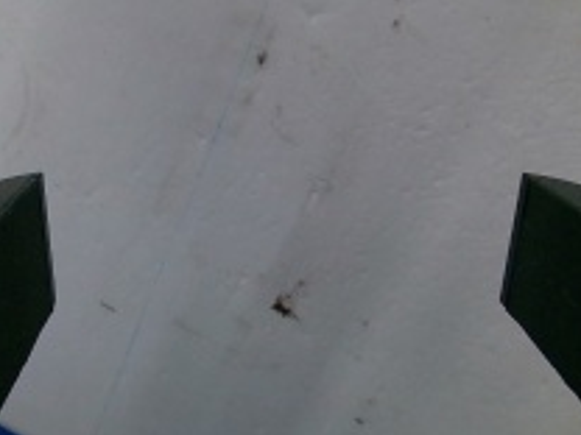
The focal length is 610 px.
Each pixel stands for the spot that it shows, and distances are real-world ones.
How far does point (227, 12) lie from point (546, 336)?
0.123 m

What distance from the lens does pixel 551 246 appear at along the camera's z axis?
0.322 feet

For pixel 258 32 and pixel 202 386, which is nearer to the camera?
pixel 258 32

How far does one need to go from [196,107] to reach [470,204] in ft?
0.277

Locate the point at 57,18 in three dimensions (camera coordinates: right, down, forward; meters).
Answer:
(-0.072, -0.062, 0.178)

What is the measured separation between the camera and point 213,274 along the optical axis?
0.189 metres

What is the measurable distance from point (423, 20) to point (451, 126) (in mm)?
31

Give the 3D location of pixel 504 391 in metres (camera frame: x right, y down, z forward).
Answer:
(0.062, 0.051, 0.188)

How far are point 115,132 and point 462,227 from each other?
107mm

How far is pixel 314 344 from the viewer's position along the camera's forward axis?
19.0 cm

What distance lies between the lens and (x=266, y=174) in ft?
0.598

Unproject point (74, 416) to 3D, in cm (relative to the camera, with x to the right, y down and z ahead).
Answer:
(-7.4, 6.8, 20.1)

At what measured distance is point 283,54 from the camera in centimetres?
17.6

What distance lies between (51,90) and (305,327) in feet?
0.356

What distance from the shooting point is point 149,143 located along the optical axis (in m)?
0.183

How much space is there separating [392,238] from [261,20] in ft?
0.244

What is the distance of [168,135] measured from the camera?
18.2 centimetres

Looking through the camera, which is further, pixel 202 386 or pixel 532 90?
pixel 202 386

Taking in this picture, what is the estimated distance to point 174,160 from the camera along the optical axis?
0.183 m

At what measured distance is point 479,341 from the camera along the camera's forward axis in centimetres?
18.6
